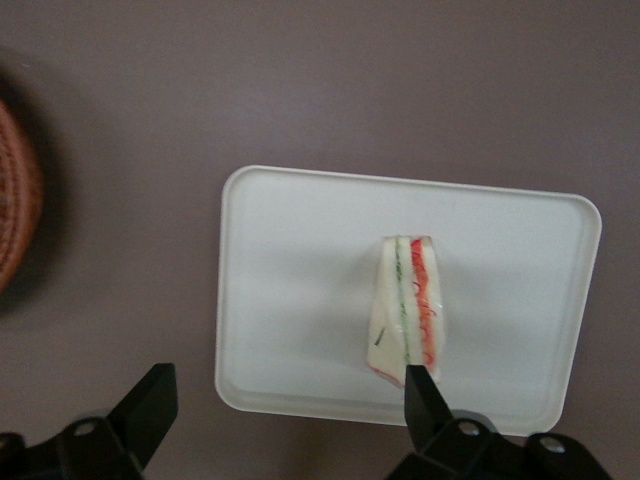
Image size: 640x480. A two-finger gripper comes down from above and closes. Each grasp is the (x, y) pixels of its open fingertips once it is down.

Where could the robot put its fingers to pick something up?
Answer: [[371, 308], [451, 317]]

